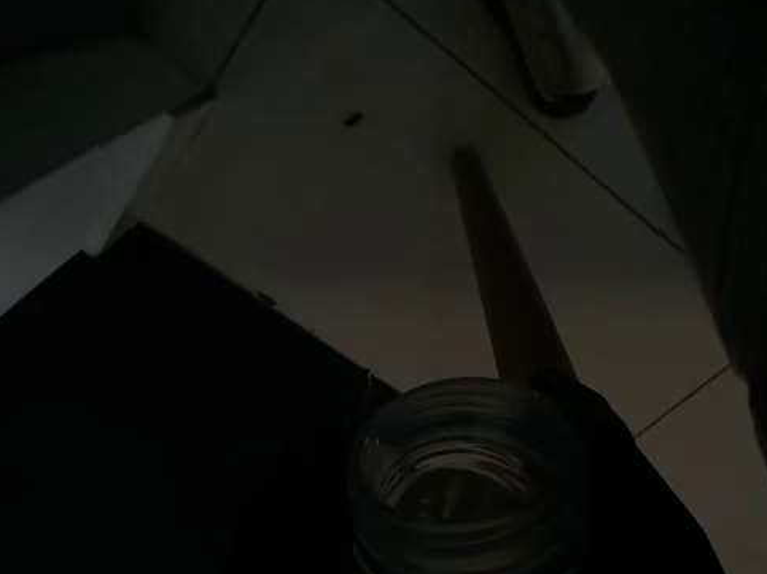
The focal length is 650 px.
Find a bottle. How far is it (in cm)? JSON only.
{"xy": [455, 460], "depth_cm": 8.4}
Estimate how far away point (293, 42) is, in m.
0.55
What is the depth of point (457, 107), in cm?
56.7
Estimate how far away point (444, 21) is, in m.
0.54
